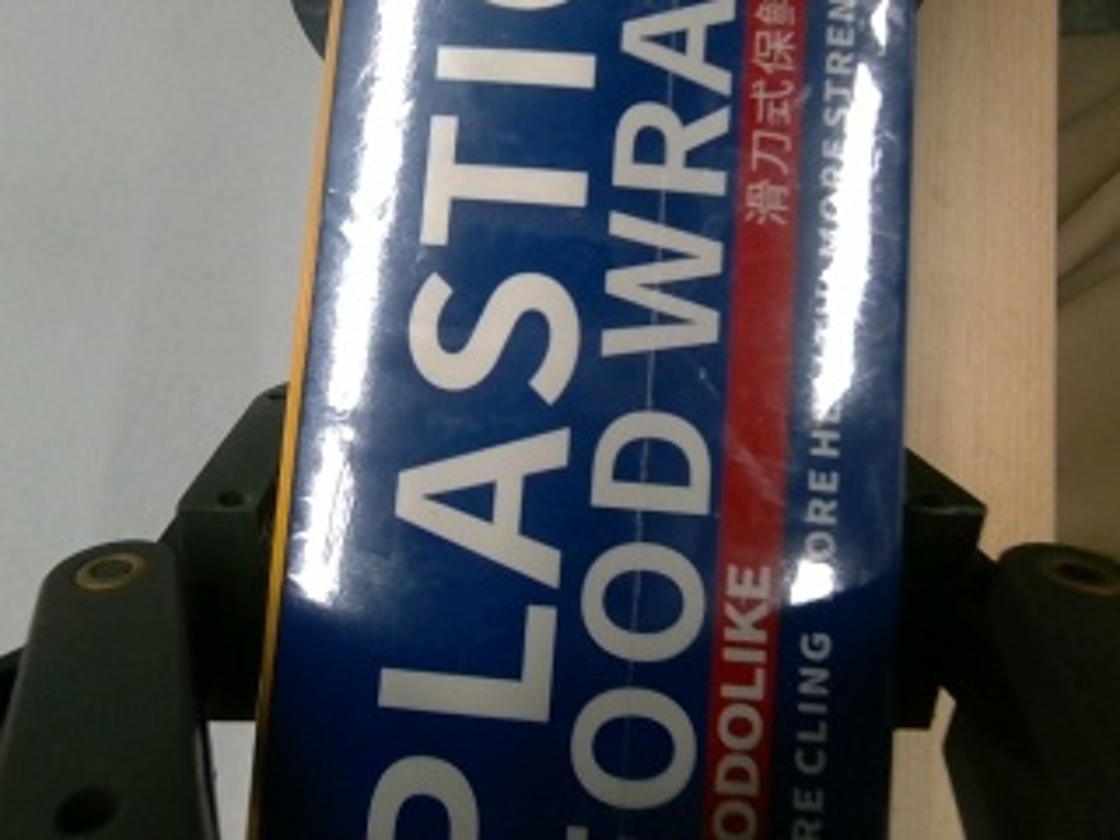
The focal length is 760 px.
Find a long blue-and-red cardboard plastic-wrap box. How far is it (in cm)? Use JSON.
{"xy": [589, 526], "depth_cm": 6.6}
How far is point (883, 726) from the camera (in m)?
0.063
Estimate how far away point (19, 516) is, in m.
0.157
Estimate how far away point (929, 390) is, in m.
0.175
